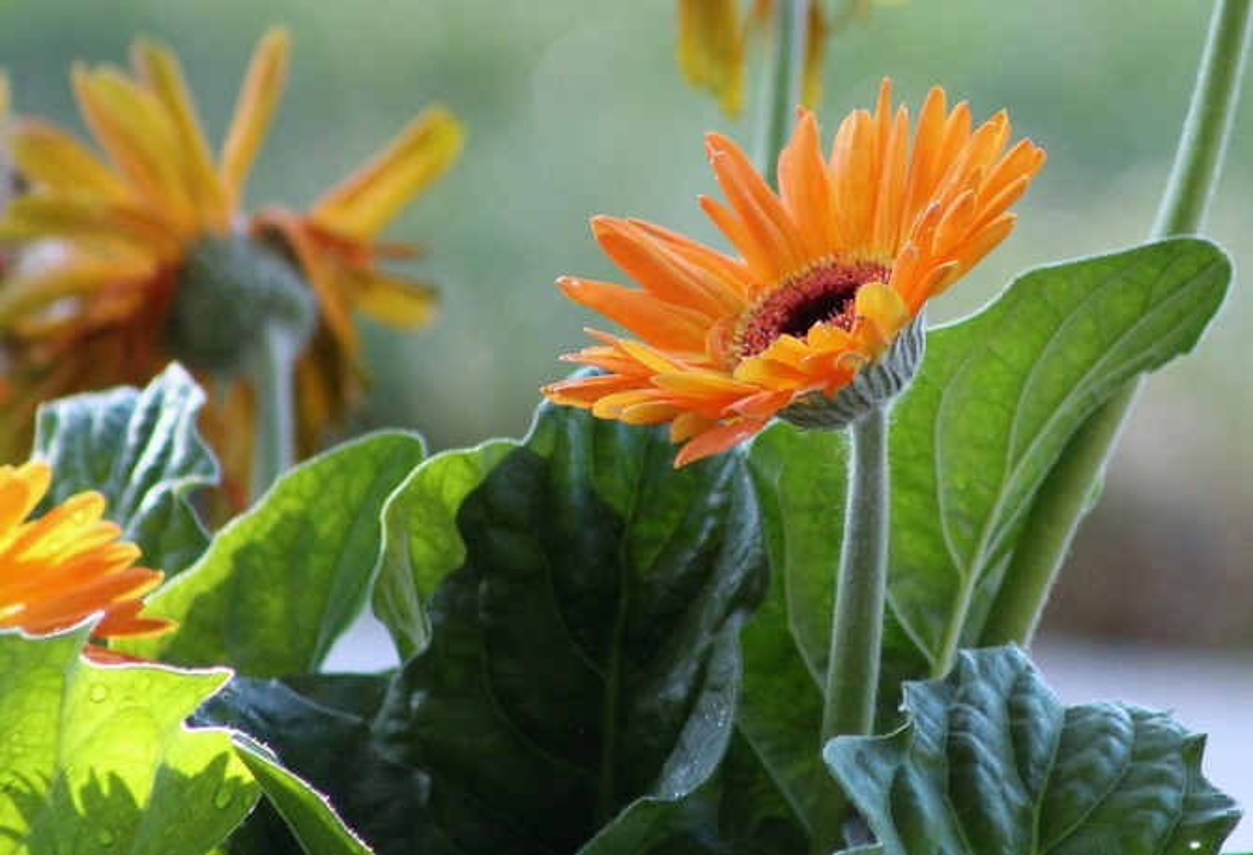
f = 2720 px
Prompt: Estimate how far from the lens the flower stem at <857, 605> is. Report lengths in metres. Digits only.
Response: 0.446

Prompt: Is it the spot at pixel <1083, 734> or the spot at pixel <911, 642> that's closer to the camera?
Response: spot at pixel <1083, 734>

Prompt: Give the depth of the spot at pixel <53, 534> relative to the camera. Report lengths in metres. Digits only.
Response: 0.457

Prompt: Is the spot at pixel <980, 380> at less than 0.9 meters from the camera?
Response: yes

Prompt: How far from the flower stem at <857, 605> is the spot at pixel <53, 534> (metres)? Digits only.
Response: 0.135

